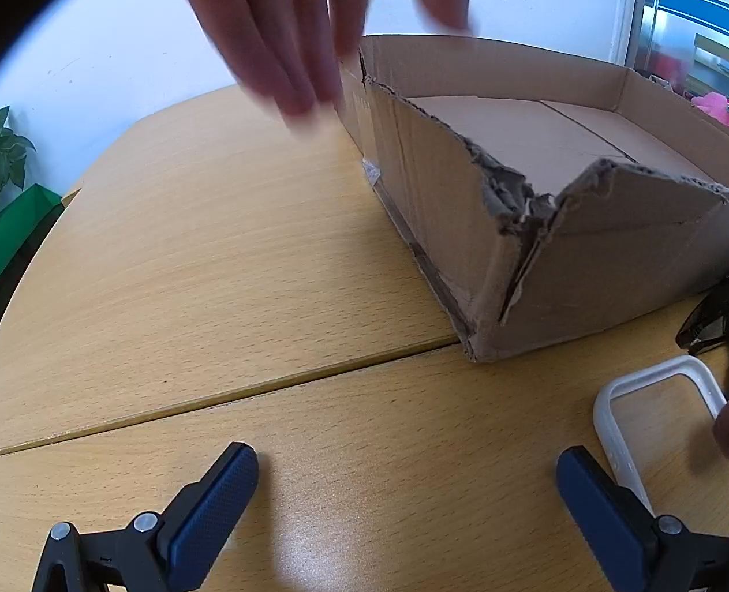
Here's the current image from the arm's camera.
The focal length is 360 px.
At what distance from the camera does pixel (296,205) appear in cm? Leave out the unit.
22.7
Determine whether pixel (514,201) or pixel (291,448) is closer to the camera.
pixel (514,201)
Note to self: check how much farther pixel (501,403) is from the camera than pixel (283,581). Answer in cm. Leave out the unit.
3.7
